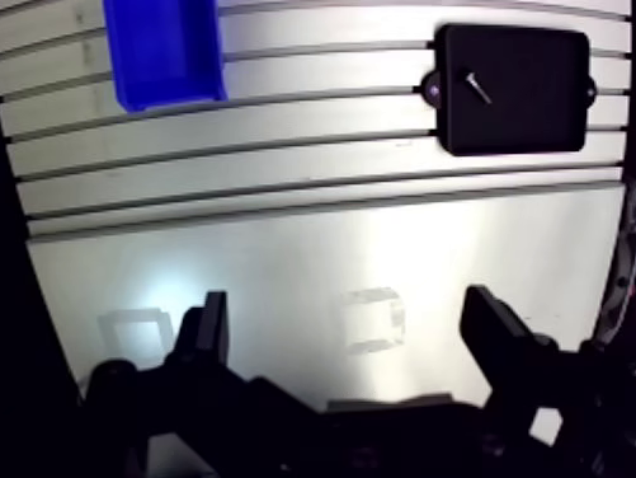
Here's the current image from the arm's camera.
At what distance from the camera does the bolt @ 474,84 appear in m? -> ~0.503 m
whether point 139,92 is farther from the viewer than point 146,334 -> No
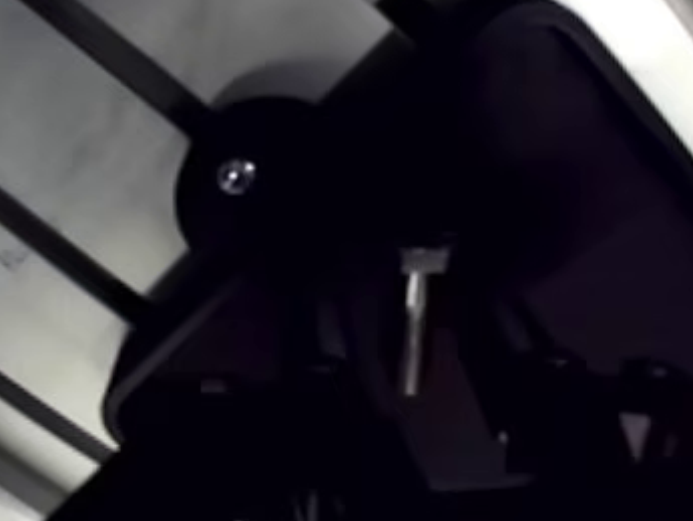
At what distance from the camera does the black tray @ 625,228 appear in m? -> ~0.181 m
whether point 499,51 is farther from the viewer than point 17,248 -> No
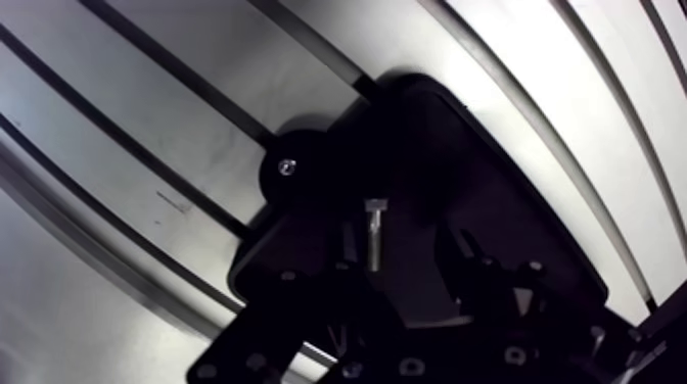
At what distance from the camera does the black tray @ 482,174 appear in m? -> ~0.184 m
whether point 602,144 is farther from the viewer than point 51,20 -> Yes
